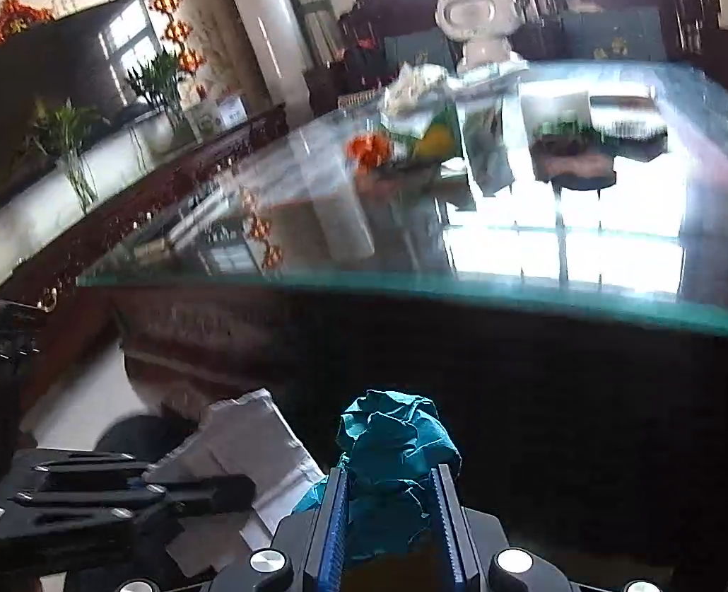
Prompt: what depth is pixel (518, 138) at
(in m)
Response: approx. 0.460 meters

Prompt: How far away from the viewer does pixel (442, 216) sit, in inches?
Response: approx. 12.8 inches

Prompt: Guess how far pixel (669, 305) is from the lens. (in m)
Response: approx. 0.174 meters

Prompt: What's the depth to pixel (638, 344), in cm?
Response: approx. 19.1 centimeters

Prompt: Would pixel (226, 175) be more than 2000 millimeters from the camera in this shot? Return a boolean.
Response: false

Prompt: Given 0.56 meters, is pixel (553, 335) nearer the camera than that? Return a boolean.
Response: true

